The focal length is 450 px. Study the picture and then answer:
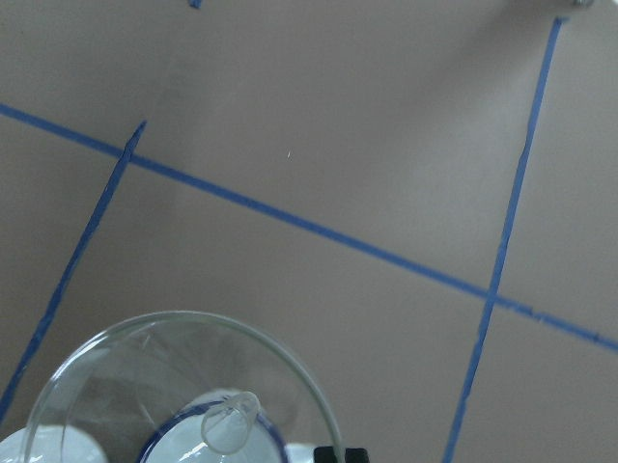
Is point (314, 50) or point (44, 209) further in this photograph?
point (314, 50)

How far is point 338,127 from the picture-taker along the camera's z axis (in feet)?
1.532

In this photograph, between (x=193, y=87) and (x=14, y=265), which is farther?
(x=193, y=87)

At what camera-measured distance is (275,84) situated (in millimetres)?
466

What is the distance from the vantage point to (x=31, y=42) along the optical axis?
1.452 ft

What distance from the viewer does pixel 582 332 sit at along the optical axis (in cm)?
46.4

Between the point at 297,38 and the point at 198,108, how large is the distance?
132mm

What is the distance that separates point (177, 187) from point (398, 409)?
302mm

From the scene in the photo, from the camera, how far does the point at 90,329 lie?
1.327 ft

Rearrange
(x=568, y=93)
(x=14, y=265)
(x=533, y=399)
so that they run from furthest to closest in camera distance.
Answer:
(x=568, y=93) > (x=533, y=399) > (x=14, y=265)

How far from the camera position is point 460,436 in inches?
17.01

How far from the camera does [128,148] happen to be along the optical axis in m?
0.436

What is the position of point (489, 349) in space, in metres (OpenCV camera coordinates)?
(0.181, 0.117, 0.449)

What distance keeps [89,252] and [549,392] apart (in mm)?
469

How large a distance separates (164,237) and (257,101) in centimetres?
16.7

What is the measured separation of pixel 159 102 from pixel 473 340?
39.4 cm

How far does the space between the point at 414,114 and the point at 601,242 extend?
0.803 ft

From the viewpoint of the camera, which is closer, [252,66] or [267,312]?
[267,312]

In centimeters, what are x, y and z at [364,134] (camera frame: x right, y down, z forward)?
(5.8, -10.4, 46.9)

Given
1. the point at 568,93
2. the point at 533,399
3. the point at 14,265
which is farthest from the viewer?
the point at 568,93

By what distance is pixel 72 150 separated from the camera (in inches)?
16.87

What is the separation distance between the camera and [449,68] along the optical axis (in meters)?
0.494

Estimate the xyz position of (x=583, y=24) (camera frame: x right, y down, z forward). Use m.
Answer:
(0.323, -0.246, 0.523)
